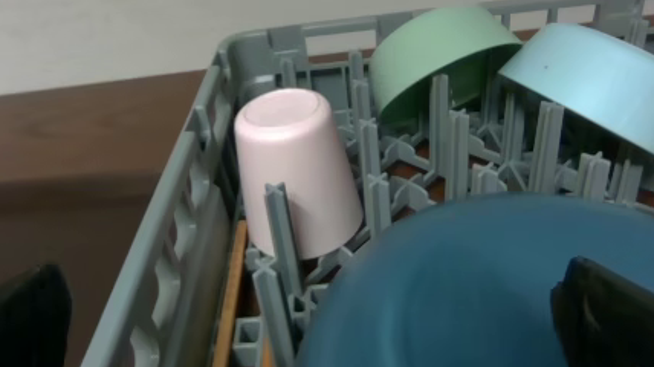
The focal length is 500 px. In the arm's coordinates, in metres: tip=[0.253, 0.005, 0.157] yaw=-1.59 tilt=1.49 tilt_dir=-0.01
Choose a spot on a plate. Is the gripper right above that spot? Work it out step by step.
Plate: pixel (462, 292)
Spot straight below the gripper: below the picture
Offset right in the picture ≈ 0.044 m
Offset up in the picture ≈ 0.052 m
Picture right, in the arm's axes = (cos(yaw), sin(yaw)) = (cos(-1.59), sin(-1.59)) = (-0.019, -1.000)
Picture up, in the arm's axes = (-sin(yaw), cos(yaw)) = (1.000, -0.019)
Move = offset right × picture right + offset up × picture up = 0.044 × (-0.019, -1.000) + 0.052 × (1.000, -0.019) = (0.051, -0.045) m
Target = tip + move = (0.253, 0.005) + (0.051, -0.045) = (0.304, -0.040) m
Distance to move = √(0.051² + (-0.045)²) = 0.068 m
Lined up (within 0.02 m)? 0.068 ≥ 0.02, so no
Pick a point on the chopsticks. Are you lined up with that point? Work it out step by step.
Chopsticks: pixel (233, 306)
Spot straight below the gripper: below the picture
Offset right in the picture ≈ -0.064 m
Offset up in the picture ≈ 0.127 m
Picture right, in the arm's axes = (cos(yaw), sin(yaw)) = (cos(-1.59), sin(-1.59)) = (-0.019, -1.000)
Picture up, in the arm's axes = (-sin(yaw), cos(yaw)) = (1.000, -0.019)
Move = offset right × picture right + offset up × picture up = -0.064 × (-0.019, -1.000) + 0.127 × (1.000, -0.019) = (0.128, 0.062) m
Target = tip + move = (0.253, 0.005) + (0.128, 0.062) = (0.381, 0.067) m
Distance to move = √(0.128² + 0.062²) = 0.142 m
Lined up (within 0.02 m)? 0.142 ≥ 0.02, so no
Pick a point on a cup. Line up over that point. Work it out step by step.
Cup: pixel (297, 168)
Spot straight below the gripper: below the picture
Offset right in the picture ≈ -0.017 m
Offset up in the picture ≈ 0.158 m
Picture right, in the arm's axes = (cos(yaw), sin(yaw)) = (cos(-1.59), sin(-1.59)) = (-0.019, -1.000)
Picture up, in the arm's axes = (-sin(yaw), cos(yaw)) = (1.000, -0.019)
Move = offset right × picture right + offset up × picture up = -0.017 × (-0.019, -1.000) + 0.158 × (1.000, -0.019) = (0.158, 0.014) m
Target = tip + move = (0.253, 0.005) + (0.158, 0.014) = (0.411, 0.019) m
Distance to move = √(0.158² + 0.014²) = 0.159 m
Already lined up (within 0.02 m)? 0.159 ≥ 0.02, so no
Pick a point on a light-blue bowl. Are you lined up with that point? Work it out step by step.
Light-blue bowl: pixel (599, 86)
Spot straight below the gripper: below the picture
Offset right in the picture ≈ 0.157 m
Offset up in the picture ≈ 0.188 m
Picture right, in the arm's axes = (cos(yaw), sin(yaw)) = (cos(-1.59), sin(-1.59)) = (-0.019, -1.000)
Picture up, in the arm's axes = (-sin(yaw), cos(yaw)) = (1.000, -0.019)
Move = offset right × picture right + offset up × picture up = 0.157 × (-0.019, -1.000) + 0.188 × (1.000, -0.019) = (0.185, -0.161) m
Target = tip + move = (0.253, 0.005) + (0.185, -0.161) = (0.438, -0.156) m
Distance to move = √(0.185² + (-0.161)²) = 0.245 m
Lined up (within 0.02 m)? 0.245 ≥ 0.02, so no
